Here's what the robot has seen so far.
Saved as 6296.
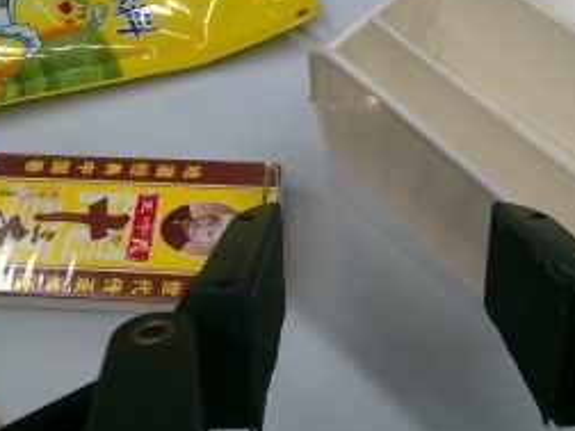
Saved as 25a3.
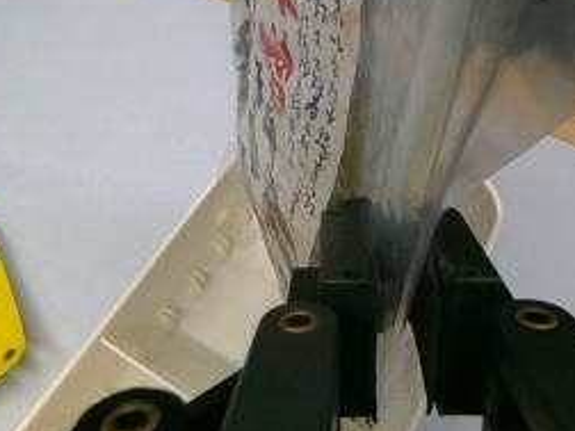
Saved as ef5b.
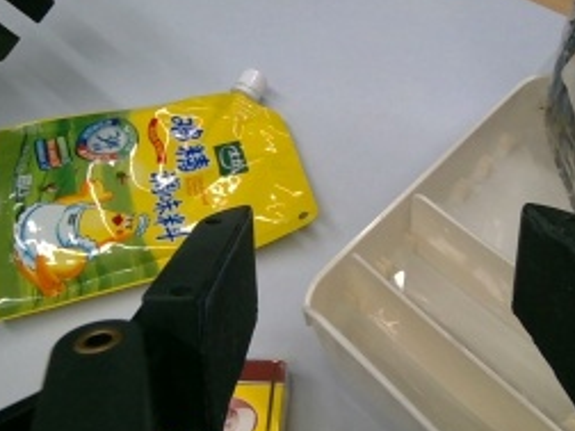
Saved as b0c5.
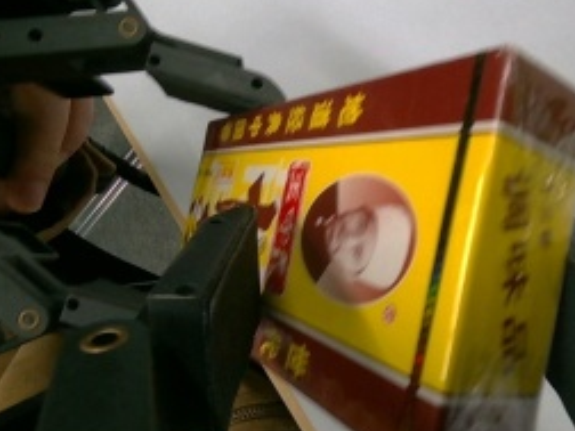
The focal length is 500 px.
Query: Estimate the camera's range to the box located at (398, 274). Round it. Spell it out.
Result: Eight centimetres
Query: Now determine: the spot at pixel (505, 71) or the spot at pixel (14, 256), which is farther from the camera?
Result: The spot at pixel (14, 256)
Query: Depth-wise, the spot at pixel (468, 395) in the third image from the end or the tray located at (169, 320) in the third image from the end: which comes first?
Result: The spot at pixel (468, 395) in the third image from the end
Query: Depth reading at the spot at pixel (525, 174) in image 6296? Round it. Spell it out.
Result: Seventeen centimetres
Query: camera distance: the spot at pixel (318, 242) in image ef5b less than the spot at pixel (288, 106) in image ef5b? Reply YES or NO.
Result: YES
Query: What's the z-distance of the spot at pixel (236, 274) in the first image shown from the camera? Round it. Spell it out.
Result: Eight centimetres
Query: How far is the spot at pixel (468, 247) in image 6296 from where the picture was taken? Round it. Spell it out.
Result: Sixteen centimetres
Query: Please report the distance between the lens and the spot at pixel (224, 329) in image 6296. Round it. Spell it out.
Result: Seven centimetres
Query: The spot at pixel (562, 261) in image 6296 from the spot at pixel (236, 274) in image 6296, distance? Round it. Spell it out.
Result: Five centimetres
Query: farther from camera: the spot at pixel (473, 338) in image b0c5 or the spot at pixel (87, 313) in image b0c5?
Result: The spot at pixel (87, 313) in image b0c5
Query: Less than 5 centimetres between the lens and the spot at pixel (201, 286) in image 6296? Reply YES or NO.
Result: NO
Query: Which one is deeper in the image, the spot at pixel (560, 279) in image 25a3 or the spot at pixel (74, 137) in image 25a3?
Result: The spot at pixel (74, 137) in image 25a3
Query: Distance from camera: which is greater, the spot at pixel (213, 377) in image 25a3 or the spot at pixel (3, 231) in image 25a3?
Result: The spot at pixel (3, 231) in image 25a3
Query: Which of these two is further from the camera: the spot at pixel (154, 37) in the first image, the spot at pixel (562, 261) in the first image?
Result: The spot at pixel (154, 37) in the first image
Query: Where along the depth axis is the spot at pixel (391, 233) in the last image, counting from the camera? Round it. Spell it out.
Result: Eight centimetres
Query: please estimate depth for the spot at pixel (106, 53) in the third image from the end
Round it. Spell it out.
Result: Forty centimetres
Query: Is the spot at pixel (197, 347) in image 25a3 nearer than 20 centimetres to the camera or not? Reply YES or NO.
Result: NO
